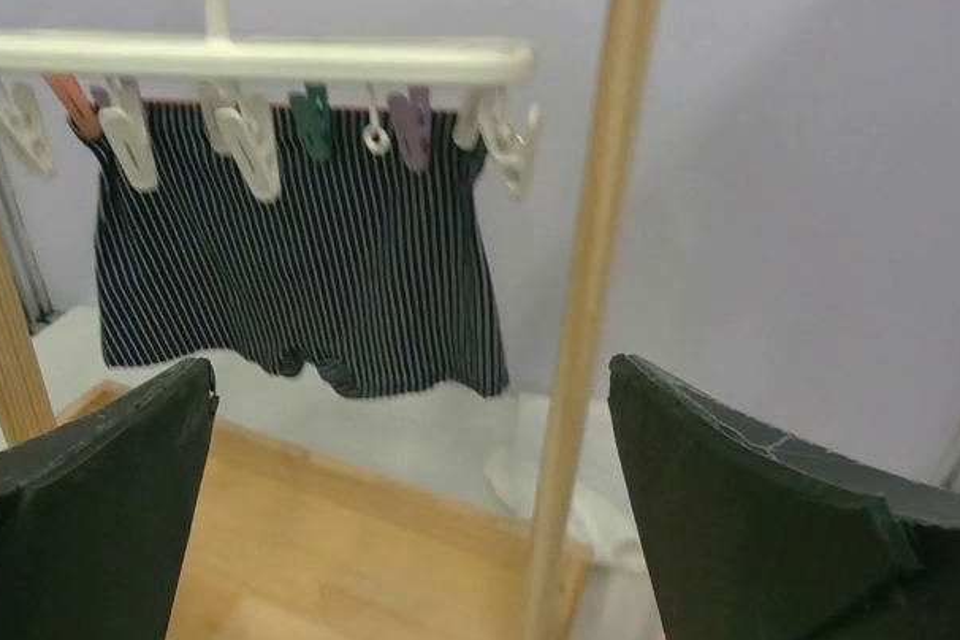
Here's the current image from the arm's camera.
The distance from the fingertips to the lilac clip at pixel <412, 118> is 27.6 cm.
The distance from the fingertips to the white clip at pixel <16, 122> is 33.8 cm.
